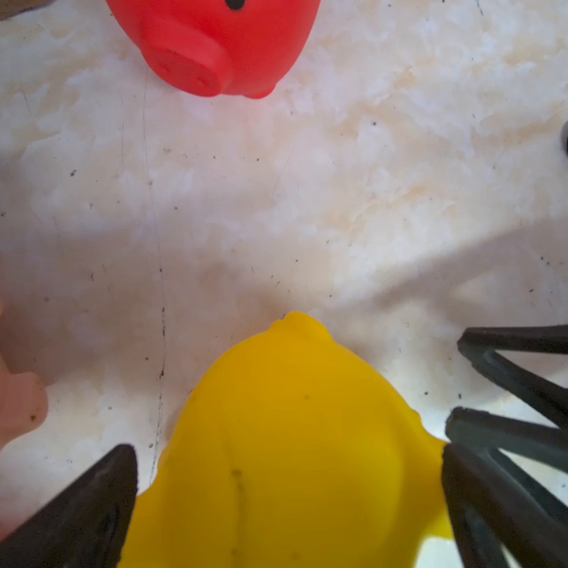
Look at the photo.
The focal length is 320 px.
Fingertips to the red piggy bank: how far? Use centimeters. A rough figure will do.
15 centimeters.

